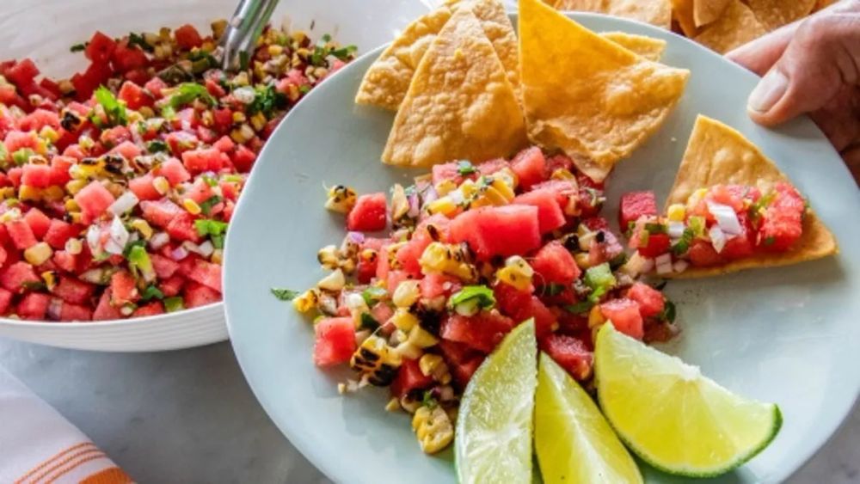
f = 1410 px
Would you say the triangular tortilla chip at (740, 168) sits under 260 millimeters away from the camera? (yes/no) Answer: no
the depth at the point at (550, 219)? I need it in mm. Answer: around 479 millimeters
Compute the norm of the vector from the point at (472, 7) to the triangular tortilla chip at (740, 168). I need it in mm. Answer: around 120 millimeters
how far away is the point at (472, 7) from the camera in this shot
I need it in mm. Answer: around 540 millimeters
Determine whether the point at (150, 178) is located at a distance greater than 700 millimeters from the camera. (yes/no) Answer: no
Tell me the distance between the camera and the point at (661, 245). I need it in mm. Answer: around 484 millimeters
